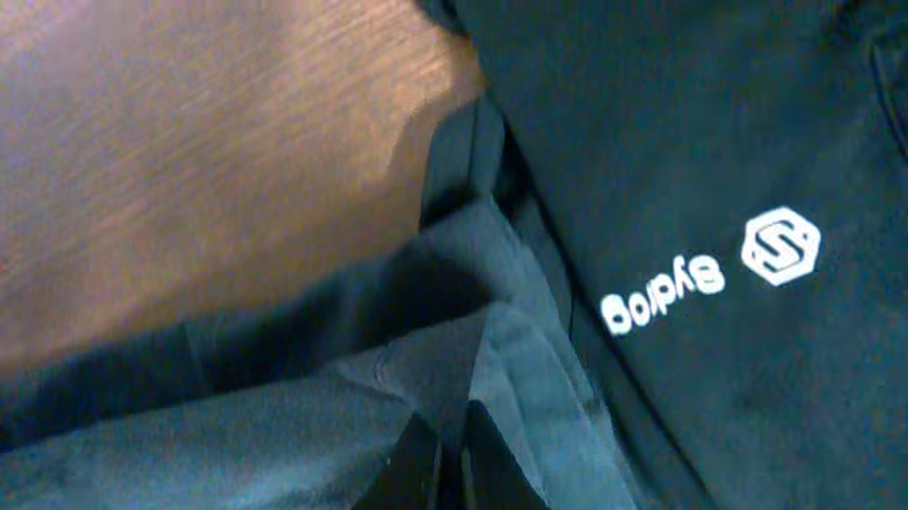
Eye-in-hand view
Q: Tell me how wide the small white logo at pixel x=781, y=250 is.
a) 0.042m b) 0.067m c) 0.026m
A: c) 0.026m
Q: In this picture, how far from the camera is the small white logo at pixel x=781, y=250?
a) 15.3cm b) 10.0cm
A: a) 15.3cm
